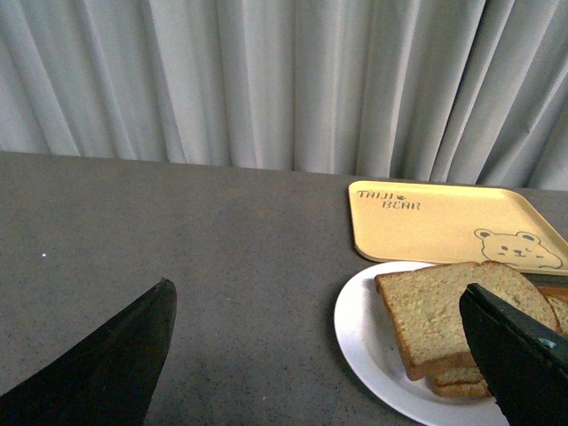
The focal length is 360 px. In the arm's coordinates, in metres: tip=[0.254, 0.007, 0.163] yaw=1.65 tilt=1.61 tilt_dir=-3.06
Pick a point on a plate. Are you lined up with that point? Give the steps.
Plate: pixel (359, 329)
Going straight down, the gripper lands: below the picture
Error right in the picture ≈ 0.075 m
Error up in the picture ≈ 0.186 m
Picture right, in the arm's axes = (cos(yaw), sin(yaw)) = (cos(1.65), sin(1.65)) = (-0.079, 0.997)
Picture up, in the arm's axes = (-sin(yaw), cos(yaw)) = (-0.997, -0.079)
Move = error right × picture right + error up × picture up = 0.075 × (-0.079, 0.997) + 0.186 × (-0.997, -0.079) = (-0.191, 0.060) m
New position = tip + move = (0.254, 0.007) + (-0.191, 0.060) = (0.063, 0.067) m
Distance to move = √((-0.191)² + 0.060²) = 0.200 m
Lined up (within 0.02 m)? 0.200 ≥ 0.02, so no
